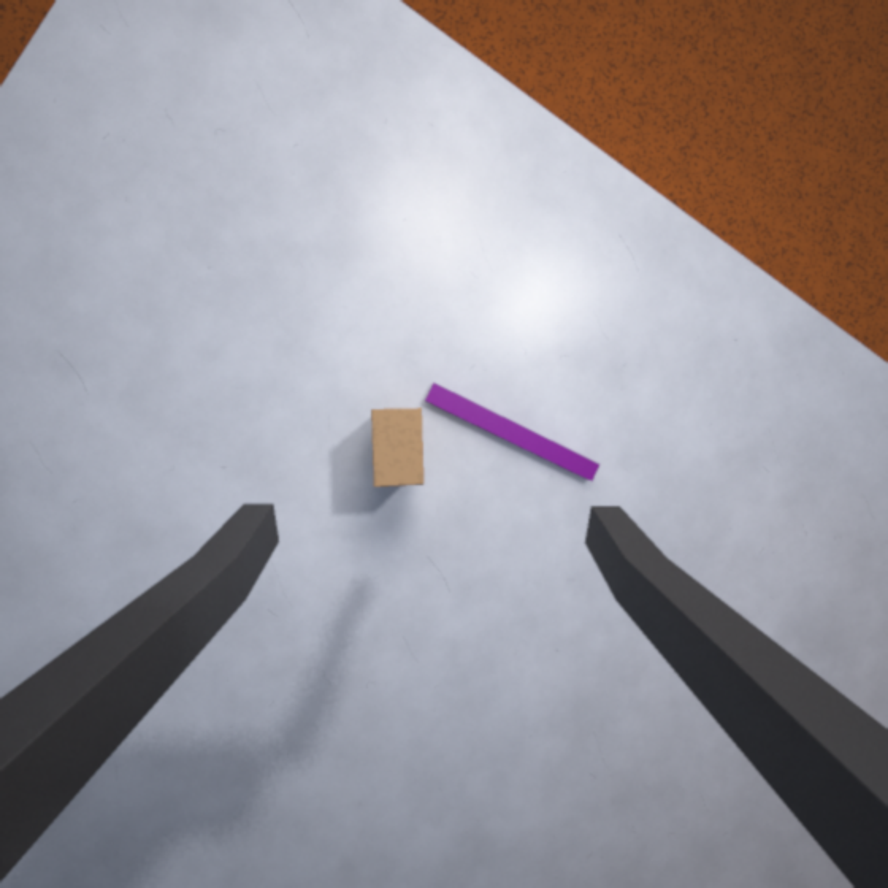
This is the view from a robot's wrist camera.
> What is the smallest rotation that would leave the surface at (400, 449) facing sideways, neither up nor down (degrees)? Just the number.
90
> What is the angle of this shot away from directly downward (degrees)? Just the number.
8
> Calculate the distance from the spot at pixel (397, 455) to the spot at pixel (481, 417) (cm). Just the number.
9
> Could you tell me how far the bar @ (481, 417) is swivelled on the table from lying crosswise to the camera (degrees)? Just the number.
25
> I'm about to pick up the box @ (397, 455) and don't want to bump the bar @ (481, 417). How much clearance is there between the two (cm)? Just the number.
1
